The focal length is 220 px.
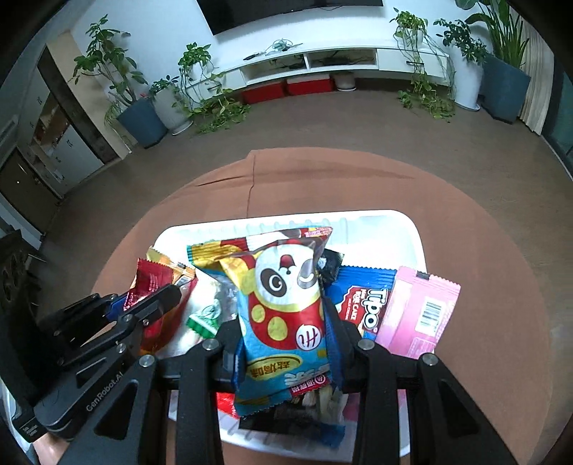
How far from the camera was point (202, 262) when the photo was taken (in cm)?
9.4

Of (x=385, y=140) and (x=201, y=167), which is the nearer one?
(x=385, y=140)

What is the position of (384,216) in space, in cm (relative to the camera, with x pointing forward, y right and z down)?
(17.5, 8.5, -2.7)

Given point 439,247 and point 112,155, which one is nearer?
point 439,247

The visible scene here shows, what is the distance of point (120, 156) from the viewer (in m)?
2.167

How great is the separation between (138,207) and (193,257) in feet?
5.746

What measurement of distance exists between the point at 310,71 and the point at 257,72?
511mm

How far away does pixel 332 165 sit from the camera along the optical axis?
10.33 inches

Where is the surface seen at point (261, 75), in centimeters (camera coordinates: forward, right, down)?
(145.9, -22.0, -150.6)

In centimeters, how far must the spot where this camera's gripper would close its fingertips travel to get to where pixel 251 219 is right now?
11.0

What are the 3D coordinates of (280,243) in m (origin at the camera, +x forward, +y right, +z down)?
(0.100, -0.003, -0.002)

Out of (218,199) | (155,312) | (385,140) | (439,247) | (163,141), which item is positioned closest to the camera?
(155,312)

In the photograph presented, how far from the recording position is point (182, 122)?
182.3cm

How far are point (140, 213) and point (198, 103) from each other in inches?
46.69

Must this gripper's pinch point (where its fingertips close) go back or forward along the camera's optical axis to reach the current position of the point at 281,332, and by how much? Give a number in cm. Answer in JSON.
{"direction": "back", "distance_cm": 4.2}

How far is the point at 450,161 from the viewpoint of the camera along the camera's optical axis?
2.791 ft

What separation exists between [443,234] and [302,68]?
1838 mm

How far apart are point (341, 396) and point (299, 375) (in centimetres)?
6.0

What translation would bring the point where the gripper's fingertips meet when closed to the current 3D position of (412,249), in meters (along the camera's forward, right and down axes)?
(0.027, 0.100, -0.035)

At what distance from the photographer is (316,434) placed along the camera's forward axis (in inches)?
4.28

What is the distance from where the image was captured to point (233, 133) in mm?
1491

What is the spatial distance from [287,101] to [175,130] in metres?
1.239

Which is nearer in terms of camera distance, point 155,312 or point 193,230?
point 155,312

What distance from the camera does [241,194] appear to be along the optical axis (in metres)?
0.274

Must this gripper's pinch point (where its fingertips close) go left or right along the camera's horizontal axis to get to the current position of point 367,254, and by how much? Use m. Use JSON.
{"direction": "right", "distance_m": 0.071}

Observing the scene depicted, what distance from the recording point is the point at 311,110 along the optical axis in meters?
1.382

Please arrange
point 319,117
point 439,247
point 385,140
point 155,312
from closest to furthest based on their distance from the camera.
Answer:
point 155,312, point 439,247, point 385,140, point 319,117
